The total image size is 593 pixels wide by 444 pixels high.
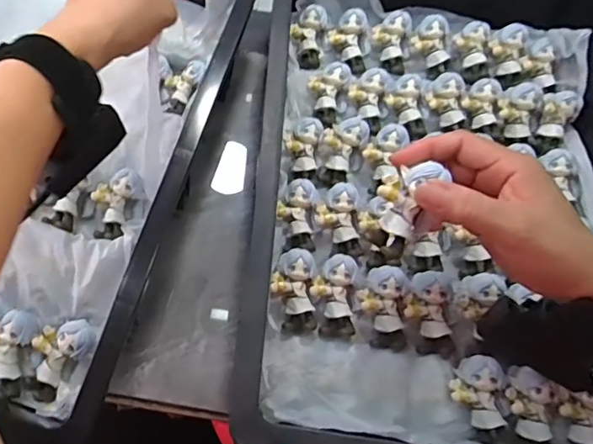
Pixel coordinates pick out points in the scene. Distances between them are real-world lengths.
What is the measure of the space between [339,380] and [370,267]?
0.096 m

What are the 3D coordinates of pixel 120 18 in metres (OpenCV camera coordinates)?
(-0.101, -0.117, 0.272)

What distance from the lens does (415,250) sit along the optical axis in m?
0.443

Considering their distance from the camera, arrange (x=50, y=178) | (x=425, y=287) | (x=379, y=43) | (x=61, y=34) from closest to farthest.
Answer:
(x=61, y=34) < (x=50, y=178) < (x=425, y=287) < (x=379, y=43)

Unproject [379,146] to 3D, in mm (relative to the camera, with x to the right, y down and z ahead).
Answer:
(69, -67, 468)

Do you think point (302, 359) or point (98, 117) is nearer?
point (98, 117)

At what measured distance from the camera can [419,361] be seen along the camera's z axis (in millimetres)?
412

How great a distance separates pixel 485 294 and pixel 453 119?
17.0 cm

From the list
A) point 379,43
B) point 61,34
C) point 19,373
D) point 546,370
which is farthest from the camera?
point 379,43

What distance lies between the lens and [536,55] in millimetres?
528

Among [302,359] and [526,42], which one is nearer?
[302,359]

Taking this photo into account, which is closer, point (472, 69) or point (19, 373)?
point (19, 373)

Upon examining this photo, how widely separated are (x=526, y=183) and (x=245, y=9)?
275mm

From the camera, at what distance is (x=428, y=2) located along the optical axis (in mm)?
536

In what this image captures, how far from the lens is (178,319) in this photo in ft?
1.373

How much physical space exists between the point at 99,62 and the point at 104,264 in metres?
0.158

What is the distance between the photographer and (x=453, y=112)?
1.630 ft

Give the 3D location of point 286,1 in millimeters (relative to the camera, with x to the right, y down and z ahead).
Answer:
(-12, -197, 453)

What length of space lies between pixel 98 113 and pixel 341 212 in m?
0.216

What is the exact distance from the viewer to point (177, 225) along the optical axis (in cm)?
44.2

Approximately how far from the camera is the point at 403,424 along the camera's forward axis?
0.391 meters

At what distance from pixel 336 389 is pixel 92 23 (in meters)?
0.303

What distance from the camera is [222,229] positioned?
46.6cm
